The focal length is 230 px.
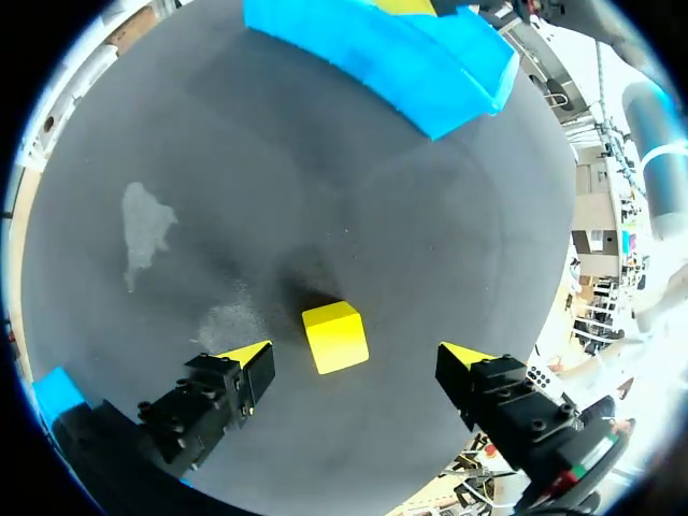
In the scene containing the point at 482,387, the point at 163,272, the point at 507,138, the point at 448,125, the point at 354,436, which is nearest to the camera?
the point at 482,387

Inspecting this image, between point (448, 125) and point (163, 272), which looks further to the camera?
point (448, 125)

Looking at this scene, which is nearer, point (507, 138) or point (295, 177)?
point (295, 177)

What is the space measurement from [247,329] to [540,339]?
0.368 metres

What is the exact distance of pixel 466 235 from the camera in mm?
175

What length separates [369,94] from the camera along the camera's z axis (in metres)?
0.144

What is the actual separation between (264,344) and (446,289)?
0.139 m

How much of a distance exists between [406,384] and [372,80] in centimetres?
24.5

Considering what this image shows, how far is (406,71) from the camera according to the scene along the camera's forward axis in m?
0.107

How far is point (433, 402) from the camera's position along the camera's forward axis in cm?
17.8

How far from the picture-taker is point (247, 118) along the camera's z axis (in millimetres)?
120

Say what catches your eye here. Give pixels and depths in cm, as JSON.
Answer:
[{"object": "yellow cube", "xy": [335, 335], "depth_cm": 11.4}]

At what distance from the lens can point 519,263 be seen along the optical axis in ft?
0.667

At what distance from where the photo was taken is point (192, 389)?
0.053 metres

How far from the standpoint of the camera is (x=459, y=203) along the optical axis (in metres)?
0.172

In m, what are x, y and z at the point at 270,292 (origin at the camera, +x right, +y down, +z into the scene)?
(-0.052, 0.019, 0.133)

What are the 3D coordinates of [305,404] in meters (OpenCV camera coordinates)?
(-0.036, 0.105, 0.142)

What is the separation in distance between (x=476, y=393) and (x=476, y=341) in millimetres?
148
